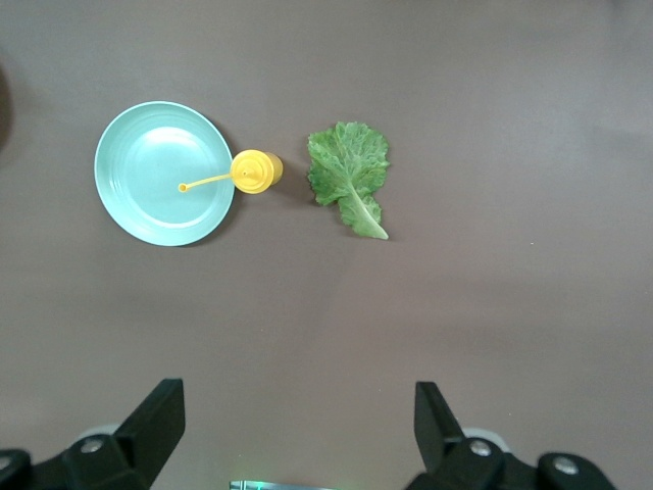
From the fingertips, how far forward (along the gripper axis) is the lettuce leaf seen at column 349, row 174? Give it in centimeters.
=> 39.6 centimeters
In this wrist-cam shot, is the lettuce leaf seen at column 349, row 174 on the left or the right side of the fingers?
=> right
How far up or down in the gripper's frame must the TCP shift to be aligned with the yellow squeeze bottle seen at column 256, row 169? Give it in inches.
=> up by 4.4 inches
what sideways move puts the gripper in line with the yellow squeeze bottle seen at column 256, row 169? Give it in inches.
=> left by 2.5 inches
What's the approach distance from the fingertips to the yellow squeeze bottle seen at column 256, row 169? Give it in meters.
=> 0.271 meters
